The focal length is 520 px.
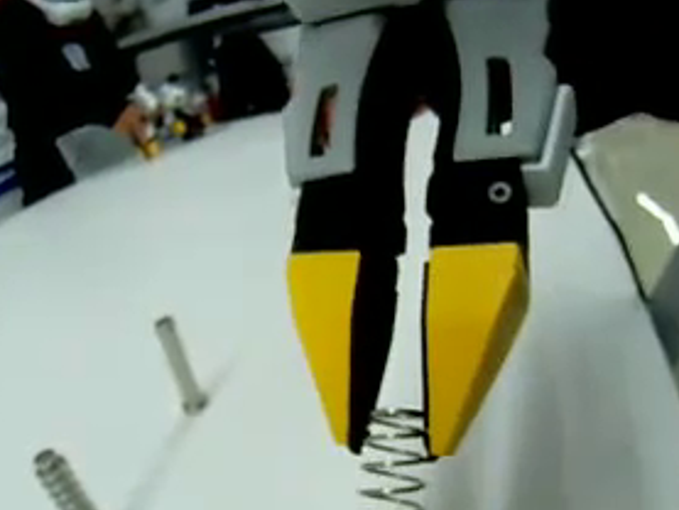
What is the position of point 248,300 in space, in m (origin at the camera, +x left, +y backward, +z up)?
(0.072, -0.408, -0.035)

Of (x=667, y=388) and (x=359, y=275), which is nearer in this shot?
(x=359, y=275)

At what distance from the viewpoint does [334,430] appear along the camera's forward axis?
0.379 ft

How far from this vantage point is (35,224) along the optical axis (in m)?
0.916

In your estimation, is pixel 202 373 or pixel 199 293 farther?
pixel 199 293

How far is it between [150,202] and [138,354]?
1.752 ft

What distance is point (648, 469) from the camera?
0.182m

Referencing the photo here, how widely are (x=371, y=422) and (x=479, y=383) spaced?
2.9 cm

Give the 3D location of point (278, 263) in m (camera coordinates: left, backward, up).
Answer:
(0.056, -0.470, -0.007)

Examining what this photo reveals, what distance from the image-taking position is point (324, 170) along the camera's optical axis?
13.7 centimetres

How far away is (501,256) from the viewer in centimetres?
10.7

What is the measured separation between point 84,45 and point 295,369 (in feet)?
5.076

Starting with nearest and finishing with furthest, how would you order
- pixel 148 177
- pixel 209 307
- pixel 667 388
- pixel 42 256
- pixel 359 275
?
pixel 359 275 → pixel 667 388 → pixel 209 307 → pixel 42 256 → pixel 148 177

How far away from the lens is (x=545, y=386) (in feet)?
0.821

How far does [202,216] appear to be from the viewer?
67.3 cm

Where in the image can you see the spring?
[386,508]

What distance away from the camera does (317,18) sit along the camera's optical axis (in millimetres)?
155

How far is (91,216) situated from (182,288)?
48.4cm
